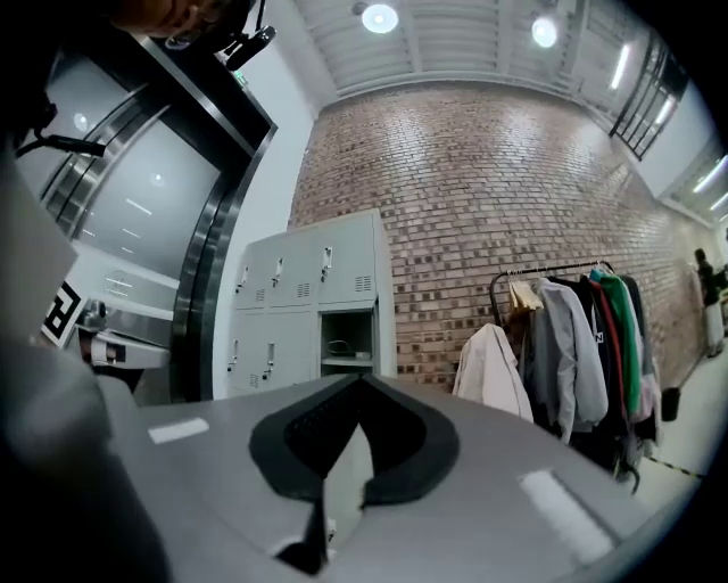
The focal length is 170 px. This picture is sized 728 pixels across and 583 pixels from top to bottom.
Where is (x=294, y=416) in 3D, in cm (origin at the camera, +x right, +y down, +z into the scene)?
(-2.7, 4.9, 5.4)

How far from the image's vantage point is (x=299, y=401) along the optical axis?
6.6cm

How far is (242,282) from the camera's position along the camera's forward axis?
95.8cm

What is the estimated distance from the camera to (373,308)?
65.7 cm

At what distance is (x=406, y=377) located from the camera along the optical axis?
0.858 m

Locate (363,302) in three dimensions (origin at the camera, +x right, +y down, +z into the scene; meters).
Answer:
(-0.008, 0.060, 0.672)

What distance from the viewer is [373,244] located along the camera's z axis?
28.42 inches

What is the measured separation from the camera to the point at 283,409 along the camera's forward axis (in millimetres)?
57

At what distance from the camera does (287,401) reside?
0.211 feet

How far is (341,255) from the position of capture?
0.763 metres

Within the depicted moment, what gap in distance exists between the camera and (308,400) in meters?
0.068

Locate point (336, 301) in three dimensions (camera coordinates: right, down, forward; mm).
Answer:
(-123, 60, 715)
